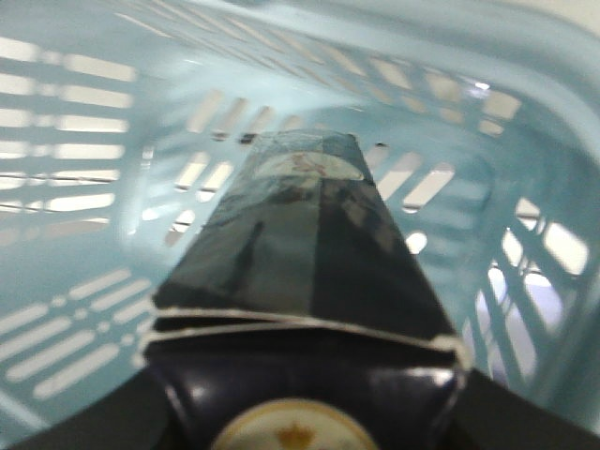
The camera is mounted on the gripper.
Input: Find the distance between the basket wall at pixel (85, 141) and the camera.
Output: Maybe 273 millimetres.
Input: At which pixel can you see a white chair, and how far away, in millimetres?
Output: No white chair in view, so I can't say.
